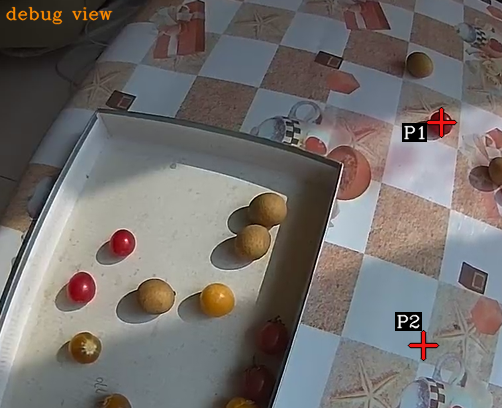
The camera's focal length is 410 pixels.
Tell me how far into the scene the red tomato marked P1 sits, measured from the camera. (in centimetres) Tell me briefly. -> Depth: 33.8 cm.
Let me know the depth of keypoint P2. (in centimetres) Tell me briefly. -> 26.8 cm from the camera.
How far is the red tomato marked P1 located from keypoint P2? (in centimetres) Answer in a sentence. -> I get 19.9 cm.
